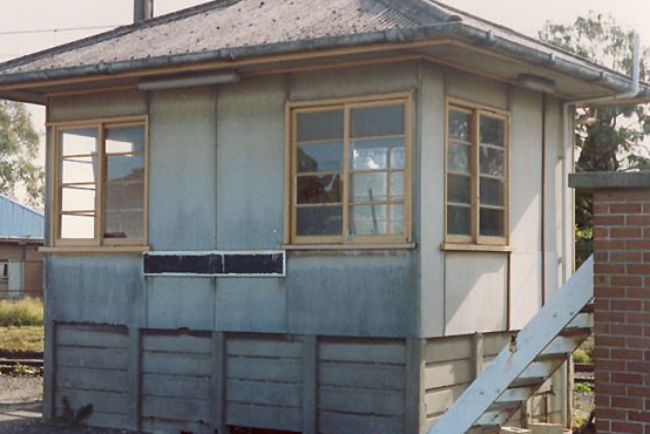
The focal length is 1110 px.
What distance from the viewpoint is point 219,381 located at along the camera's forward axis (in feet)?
35.8

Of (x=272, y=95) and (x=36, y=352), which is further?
(x=36, y=352)

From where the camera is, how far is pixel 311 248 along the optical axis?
33.9ft

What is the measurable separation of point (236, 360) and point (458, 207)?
2.63 m

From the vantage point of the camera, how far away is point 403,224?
9913mm

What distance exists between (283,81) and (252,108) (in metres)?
0.43

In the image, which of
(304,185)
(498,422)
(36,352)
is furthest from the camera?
(36,352)

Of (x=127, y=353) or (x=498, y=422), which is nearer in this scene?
(x=498, y=422)

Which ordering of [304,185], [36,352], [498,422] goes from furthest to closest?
[36,352], [304,185], [498,422]

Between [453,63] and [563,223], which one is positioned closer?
[453,63]

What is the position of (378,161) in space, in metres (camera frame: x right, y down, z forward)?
(0.48, -0.51, 10.12)

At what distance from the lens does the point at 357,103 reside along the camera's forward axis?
398 inches

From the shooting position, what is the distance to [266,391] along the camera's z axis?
10.7m

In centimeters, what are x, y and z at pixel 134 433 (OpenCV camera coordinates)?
(-197, 224, 1147)

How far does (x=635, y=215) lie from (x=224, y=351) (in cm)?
499

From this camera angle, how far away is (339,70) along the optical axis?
33.5ft

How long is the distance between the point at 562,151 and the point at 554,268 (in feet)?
4.16

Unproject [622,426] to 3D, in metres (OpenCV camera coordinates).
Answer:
(1.91, 1.35, 7.17)

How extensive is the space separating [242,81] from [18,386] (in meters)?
7.77

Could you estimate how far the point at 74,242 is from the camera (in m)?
12.0

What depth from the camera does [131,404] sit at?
11.5 meters

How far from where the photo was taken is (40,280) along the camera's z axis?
1688 inches

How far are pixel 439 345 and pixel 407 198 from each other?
139 centimetres
